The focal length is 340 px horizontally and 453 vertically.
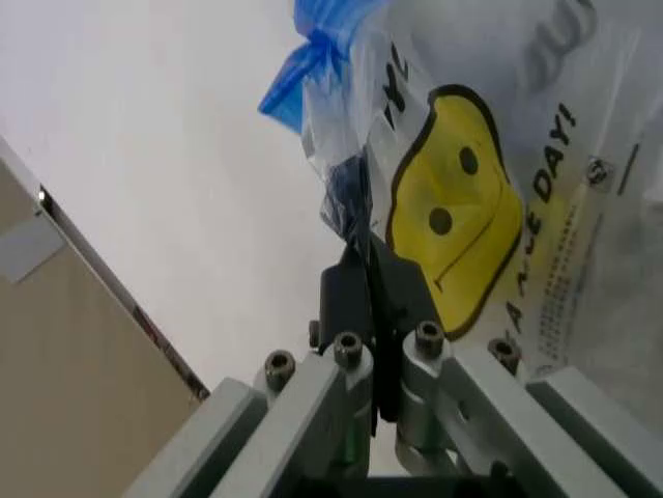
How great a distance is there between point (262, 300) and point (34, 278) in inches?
66.88

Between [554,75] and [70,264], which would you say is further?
[70,264]

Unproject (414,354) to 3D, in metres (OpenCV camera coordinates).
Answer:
(0.024, 0.021, 0.092)

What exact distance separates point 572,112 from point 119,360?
7.009ft

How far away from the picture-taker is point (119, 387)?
1797mm

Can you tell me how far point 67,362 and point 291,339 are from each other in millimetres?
1640

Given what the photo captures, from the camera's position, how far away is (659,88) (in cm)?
24.7

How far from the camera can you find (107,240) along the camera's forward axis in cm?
76.4

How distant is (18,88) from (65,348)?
1.373 m

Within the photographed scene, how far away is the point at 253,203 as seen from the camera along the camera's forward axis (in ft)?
1.683

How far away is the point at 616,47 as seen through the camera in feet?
0.816

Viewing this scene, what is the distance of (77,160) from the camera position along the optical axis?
2.208 feet

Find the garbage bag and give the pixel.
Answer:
(487, 197)

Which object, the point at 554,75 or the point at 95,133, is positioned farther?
the point at 95,133

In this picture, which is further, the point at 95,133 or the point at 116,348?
the point at 116,348

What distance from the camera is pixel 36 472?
56.90 inches

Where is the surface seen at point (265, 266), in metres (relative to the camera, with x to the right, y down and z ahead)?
(-0.104, 0.017, 0.559)

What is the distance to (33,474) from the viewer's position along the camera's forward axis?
1438mm
